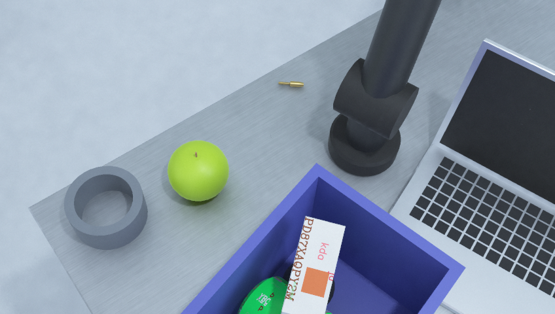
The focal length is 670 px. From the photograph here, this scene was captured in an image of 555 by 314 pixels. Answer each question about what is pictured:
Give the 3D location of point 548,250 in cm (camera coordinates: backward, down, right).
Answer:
(-89.2, 12.6, 36.3)

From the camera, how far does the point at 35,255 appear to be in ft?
5.139

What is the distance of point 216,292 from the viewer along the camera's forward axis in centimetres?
68.9

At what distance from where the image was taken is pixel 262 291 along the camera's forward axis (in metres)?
0.751

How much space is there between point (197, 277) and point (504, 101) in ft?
1.512

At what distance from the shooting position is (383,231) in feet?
2.455

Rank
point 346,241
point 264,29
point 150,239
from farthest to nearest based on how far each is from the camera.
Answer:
point 264,29
point 150,239
point 346,241

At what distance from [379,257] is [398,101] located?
19.4 cm

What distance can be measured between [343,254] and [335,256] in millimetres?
181

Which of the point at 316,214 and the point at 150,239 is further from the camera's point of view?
the point at 150,239

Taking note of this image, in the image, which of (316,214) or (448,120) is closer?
(316,214)

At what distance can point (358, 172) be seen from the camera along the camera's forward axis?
0.941 meters

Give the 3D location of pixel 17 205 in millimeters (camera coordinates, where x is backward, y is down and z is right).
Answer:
(-1629, 119, -635)

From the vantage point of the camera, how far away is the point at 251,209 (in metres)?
0.922

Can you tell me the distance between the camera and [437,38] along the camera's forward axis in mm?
1087

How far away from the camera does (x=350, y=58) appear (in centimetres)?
106.0

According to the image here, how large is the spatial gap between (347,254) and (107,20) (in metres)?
1.327

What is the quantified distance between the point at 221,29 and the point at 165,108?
31.2 centimetres

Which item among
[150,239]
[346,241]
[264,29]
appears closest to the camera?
[346,241]

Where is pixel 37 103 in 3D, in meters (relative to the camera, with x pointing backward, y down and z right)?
(-1.781, -0.144, -0.642)

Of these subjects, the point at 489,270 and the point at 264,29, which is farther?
the point at 264,29

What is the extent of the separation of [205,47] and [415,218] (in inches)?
44.53

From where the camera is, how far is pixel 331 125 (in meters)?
0.959
